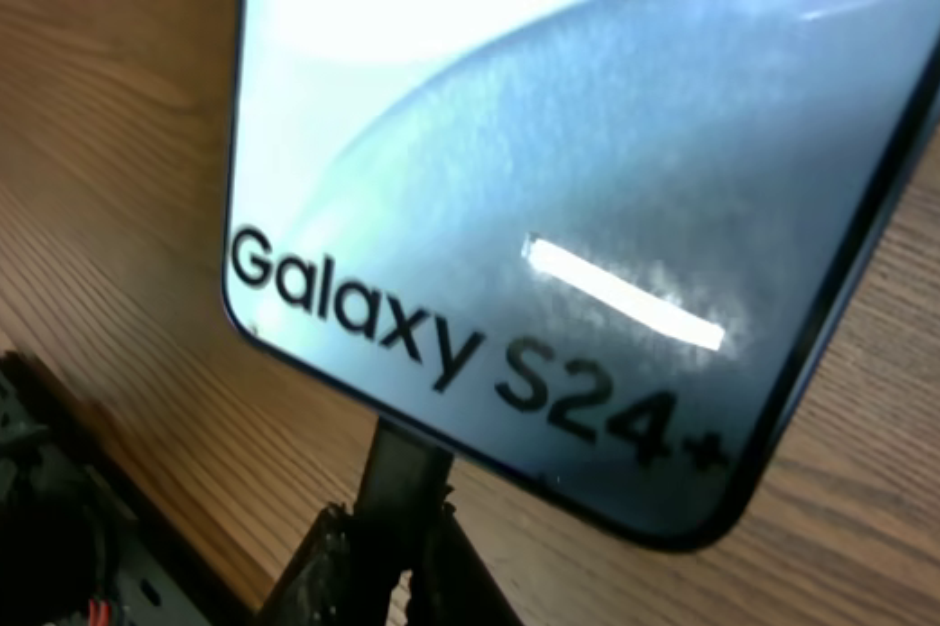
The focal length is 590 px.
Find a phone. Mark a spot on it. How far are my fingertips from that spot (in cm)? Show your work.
Where the fingertips would meet: pixel (401, 537), depth ≈ 9.5 cm
Phone: pixel (565, 190), depth ≈ 6.1 cm
Forward = object depth - fingertip depth = 6.1 - 9.5 = -3.4 cm
Right of the fingertips ≈ 1.7 cm
Down from the fingertips ≈ -4.9 cm
Straight-line distance = √(forward² + right² + down²) = √((-3.4)² + 1.7² + (-4.9)²) = 6.2 cm
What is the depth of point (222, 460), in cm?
30.5
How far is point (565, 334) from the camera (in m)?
0.06
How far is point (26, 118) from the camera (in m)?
0.41
